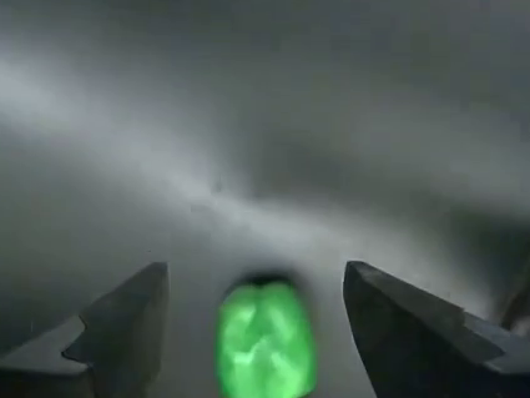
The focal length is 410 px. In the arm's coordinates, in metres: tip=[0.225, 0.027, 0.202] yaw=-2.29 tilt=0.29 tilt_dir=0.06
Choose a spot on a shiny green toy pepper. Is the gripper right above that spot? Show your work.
Shiny green toy pepper: pixel (265, 346)
Going straight down, the gripper lands at: (299, 198)
Offset right in the picture ≈ -0.017 m
Offset up in the picture ≈ -0.093 m
Picture right, in the arm's axes = (cos(yaw), sin(yaw)) = (cos(-2.29), sin(-2.29)) = (-0.659, -0.752)
Picture up, in the arm's axes = (-sin(yaw), cos(yaw)) = (0.752, -0.659)
Move = offset right × picture right + offset up × picture up = -0.017 × (-0.659, -0.752) + (-0.093) × (0.752, -0.659) = (-0.059, 0.074) m
New position = tip + move = (0.225, 0.027) + (-0.059, 0.074) = (0.166, 0.101) m
Length of the move = √((-0.059)² + 0.074²) = 0.095 m
Lined up (within 0.02 m)? 0.095 ≥ 0.02, so no
